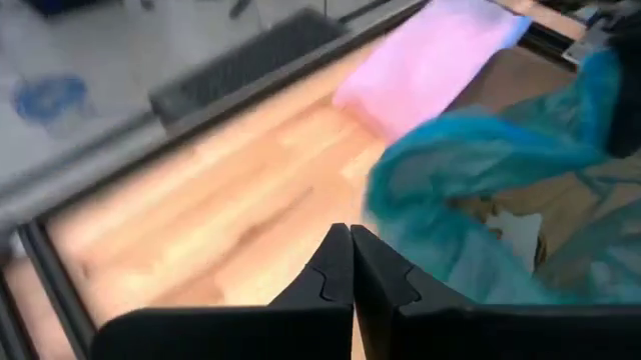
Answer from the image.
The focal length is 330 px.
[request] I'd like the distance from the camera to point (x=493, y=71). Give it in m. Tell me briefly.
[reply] Along the camera's viewing axis, point (x=493, y=71) is 0.608 m out.
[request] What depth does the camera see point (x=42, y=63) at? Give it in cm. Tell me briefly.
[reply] Point (x=42, y=63) sits 161.9 cm from the camera.
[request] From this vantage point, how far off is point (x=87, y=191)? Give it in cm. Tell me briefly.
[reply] The range from the camera to point (x=87, y=191) is 42.4 cm.
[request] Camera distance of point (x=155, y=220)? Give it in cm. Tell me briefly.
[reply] Along the camera's viewing axis, point (x=155, y=220) is 41.5 cm out.
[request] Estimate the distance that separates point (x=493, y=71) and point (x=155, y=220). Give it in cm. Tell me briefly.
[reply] Going straight from point (x=493, y=71) to point (x=155, y=220) covers 62.6 cm.
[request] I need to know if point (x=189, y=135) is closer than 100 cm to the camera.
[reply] yes
